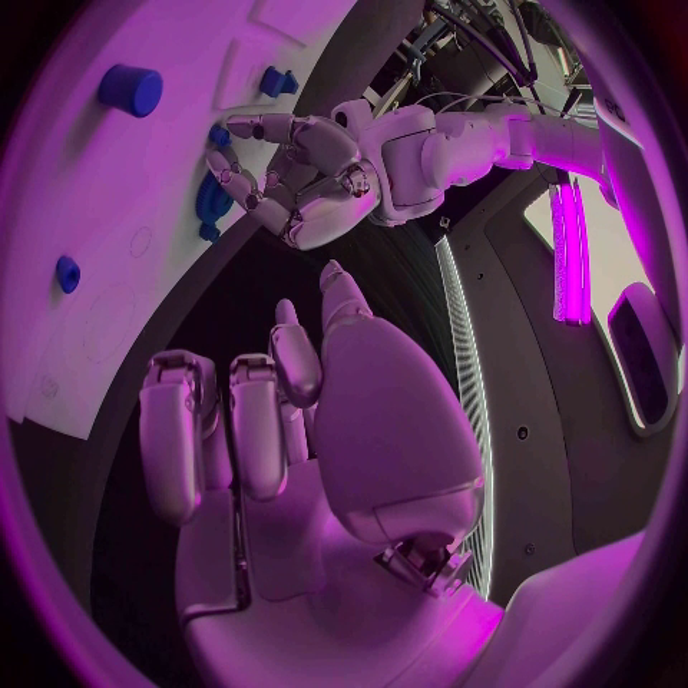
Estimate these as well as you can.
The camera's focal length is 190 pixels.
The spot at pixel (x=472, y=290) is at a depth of 1.97 m.
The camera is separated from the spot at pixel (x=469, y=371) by 1.66 m.
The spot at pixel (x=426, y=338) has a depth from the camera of 1.47 m.
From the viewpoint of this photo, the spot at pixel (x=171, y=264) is 0.16 m away.
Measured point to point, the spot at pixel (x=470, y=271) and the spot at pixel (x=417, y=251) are 0.77 m apart.
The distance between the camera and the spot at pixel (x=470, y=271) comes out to 2.05 m.
